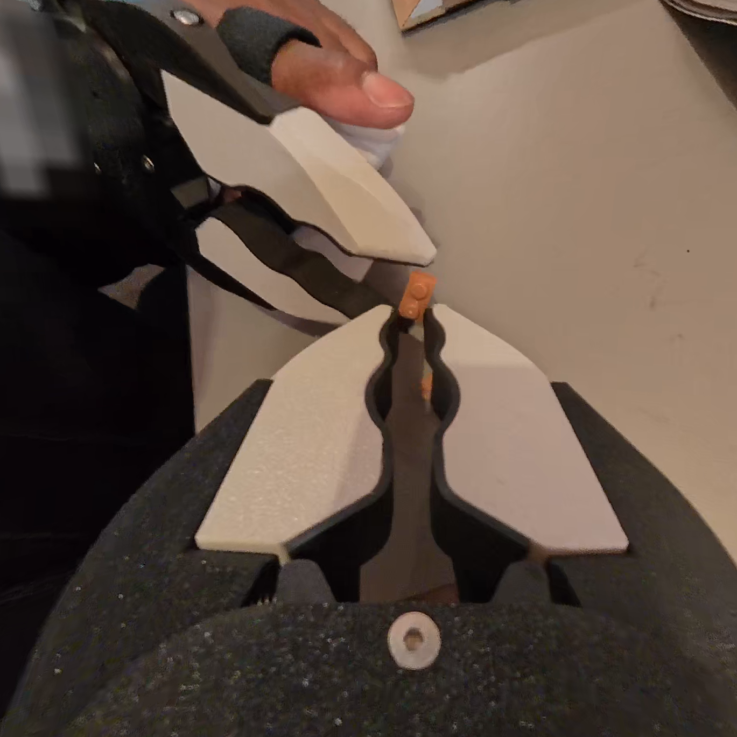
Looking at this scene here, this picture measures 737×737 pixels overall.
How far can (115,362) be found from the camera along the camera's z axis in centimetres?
27.5

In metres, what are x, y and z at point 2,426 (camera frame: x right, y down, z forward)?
(-0.156, 0.023, 0.208)

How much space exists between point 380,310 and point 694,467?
0.125 meters

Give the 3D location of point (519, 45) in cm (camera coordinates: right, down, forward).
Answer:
(8.9, -18.8, 23.2)

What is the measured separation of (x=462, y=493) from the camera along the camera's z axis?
0.071m

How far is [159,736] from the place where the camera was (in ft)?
0.155

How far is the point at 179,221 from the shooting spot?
0.177 m

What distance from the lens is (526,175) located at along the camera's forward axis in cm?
20.5

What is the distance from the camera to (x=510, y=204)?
20.5cm

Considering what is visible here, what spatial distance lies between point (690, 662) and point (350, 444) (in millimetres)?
56

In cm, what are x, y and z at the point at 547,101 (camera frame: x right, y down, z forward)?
(9.7, -14.3, 21.3)

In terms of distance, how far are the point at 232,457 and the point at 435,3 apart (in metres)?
0.299

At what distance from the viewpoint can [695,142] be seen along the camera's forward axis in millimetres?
176

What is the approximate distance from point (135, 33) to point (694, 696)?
0.179m

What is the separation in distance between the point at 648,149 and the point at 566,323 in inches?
3.74

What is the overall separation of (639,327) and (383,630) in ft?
0.535

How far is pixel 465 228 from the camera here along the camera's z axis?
8.29 inches

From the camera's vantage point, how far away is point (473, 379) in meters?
0.094
